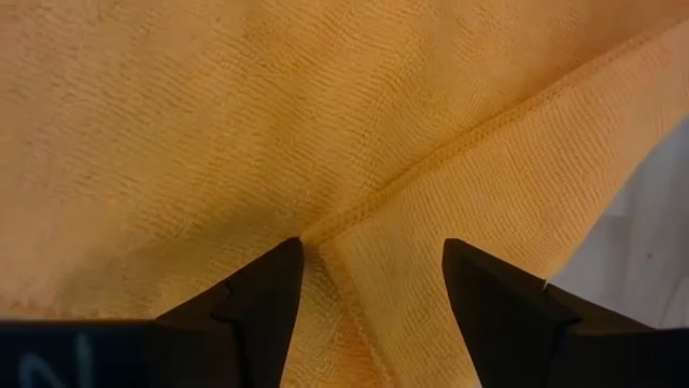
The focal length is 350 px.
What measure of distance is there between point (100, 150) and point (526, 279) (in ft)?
0.357

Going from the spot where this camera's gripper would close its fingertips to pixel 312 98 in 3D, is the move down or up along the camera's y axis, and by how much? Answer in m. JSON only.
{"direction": "up", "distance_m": 0.049}

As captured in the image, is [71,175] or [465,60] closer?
[71,175]

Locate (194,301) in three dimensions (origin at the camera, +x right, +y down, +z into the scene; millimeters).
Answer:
(-28, 19, 64)

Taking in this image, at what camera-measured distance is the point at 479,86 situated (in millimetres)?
127

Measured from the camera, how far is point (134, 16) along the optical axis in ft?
0.293

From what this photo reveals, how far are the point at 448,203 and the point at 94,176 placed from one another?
0.106 m

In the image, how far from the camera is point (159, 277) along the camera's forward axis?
95 mm

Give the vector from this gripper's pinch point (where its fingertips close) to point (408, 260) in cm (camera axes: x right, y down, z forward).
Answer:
(1.1, 0.2, 0.8)

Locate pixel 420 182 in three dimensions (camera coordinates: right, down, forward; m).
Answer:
(0.025, -0.005, 0.120)

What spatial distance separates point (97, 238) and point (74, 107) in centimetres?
3.4

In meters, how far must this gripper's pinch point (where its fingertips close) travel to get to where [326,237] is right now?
0.018

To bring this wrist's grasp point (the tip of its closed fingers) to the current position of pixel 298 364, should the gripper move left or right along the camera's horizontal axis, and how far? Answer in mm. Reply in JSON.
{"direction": "left", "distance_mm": 25}

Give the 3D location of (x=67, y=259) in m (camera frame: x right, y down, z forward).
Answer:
(-0.071, 0.016, 0.088)

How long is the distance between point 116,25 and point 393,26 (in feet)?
0.258

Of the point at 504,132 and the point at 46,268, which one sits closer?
the point at 46,268

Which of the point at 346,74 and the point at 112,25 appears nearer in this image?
the point at 112,25

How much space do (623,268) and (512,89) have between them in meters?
0.097

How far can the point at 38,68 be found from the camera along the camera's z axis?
8.4 centimetres

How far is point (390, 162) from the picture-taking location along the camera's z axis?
0.118 metres

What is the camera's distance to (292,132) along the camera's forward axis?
0.106m

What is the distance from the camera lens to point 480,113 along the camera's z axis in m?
0.128

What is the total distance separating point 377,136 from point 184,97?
0.058 m

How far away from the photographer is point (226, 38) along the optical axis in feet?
0.317

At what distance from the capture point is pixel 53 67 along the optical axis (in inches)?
3.34
